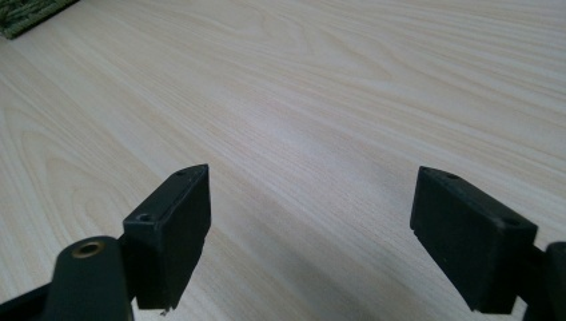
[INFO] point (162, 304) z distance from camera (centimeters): 6.8
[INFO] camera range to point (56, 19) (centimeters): 29.3
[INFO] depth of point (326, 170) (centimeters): 15.0
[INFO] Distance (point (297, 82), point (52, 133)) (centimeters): 17.3
